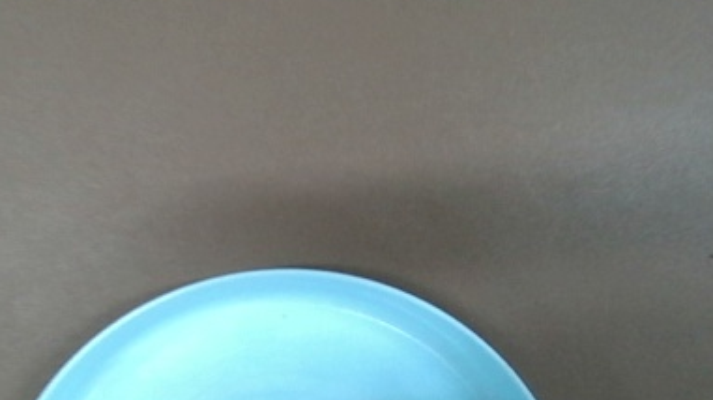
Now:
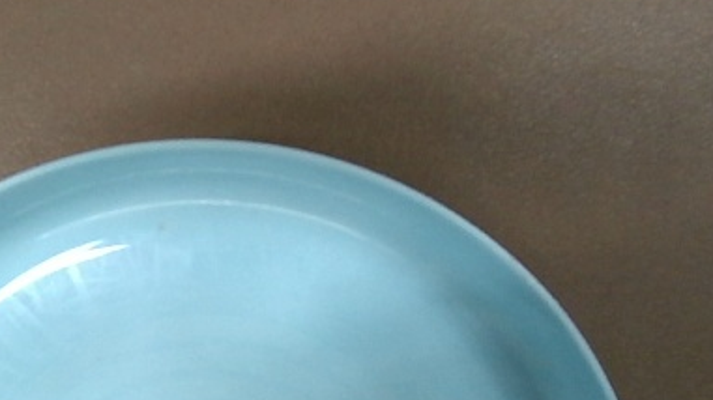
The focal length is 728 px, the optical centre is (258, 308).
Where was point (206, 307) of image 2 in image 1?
[296, 366]
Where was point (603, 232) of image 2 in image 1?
[555, 337]
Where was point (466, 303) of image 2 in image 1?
[462, 377]
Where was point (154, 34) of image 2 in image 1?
[277, 192]
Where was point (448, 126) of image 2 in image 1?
[458, 262]
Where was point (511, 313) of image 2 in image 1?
[490, 385]
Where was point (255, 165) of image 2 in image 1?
[337, 282]
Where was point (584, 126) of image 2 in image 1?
[546, 268]
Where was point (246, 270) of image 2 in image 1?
[323, 345]
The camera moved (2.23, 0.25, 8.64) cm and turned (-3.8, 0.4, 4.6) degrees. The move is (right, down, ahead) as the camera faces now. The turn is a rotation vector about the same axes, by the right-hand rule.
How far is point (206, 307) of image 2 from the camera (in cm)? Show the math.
Match in image 1: (296, 366)
Lens distortion: small
Without the rotation = (296, 366) rotated by (3.8, -0.4, -4.6) degrees = (293, 315)
Parallax in x = 293 - 206 = 87 px
Pixels from centre = 293 - 258 = 35 px
Depth = (focal length * move right - pixels from centre * move ahead) / parallax = (728 * 2.23 - 35 * 8.64) / 87 = (1623.44 - 302.4) / 87 = 1321.04 / 87 = 15.2 cm
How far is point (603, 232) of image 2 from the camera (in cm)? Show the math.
Match in image 1: (555, 337)
Lens distortion: small
Without the rotation = (555, 337) rotated by (3.8, -0.4, -4.6) degrees = (549, 265)
Parallax in x = 549 - 603 = -54 px
Pixels from centre = 549 - 258 = 291 px
Depth = (focal length * move right - pixels from centre * move ahead) / parallax = (728 * 2.23 - 291 * 8.64) / (-54) = (1623.44 - 2514.24) / (-54) = -890.8 / (-54) = 16.5 cm
